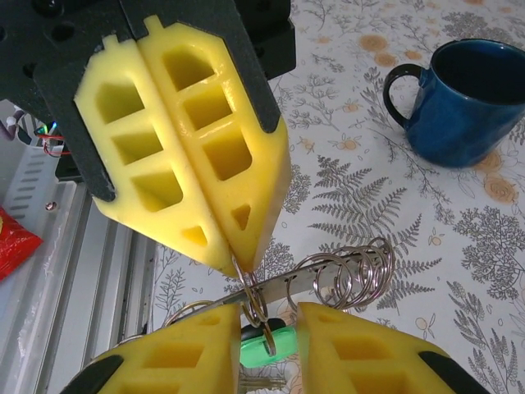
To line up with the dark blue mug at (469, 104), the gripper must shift right.
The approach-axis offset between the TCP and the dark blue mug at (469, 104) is 183 mm.
